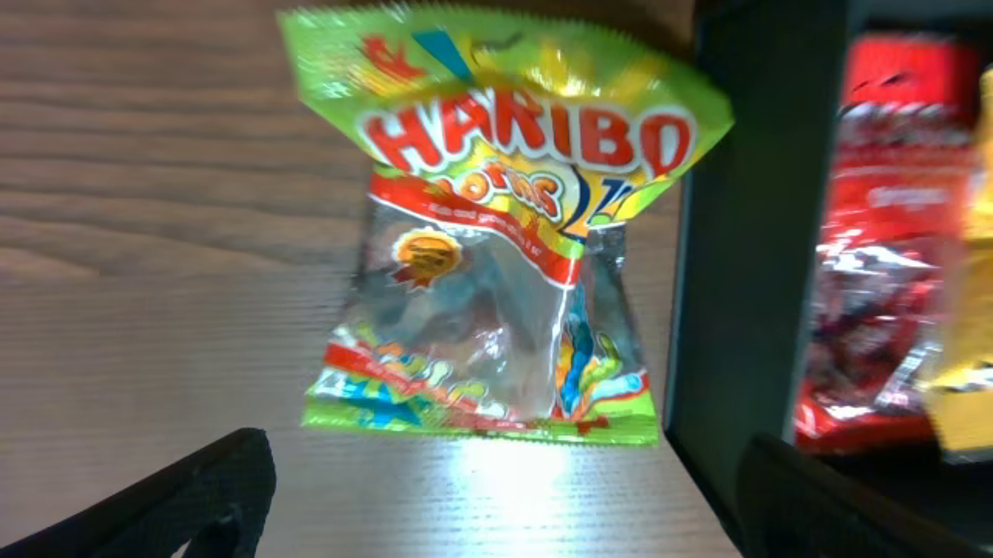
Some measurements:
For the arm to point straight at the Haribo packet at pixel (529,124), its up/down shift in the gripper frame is 4.7 centimeters up.
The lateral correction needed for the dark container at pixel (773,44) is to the right.
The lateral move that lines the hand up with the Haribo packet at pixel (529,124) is 1.0 centimeters right.
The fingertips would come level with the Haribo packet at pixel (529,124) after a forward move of 8.9 centimeters.
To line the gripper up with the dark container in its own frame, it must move 7.0 centimeters up.
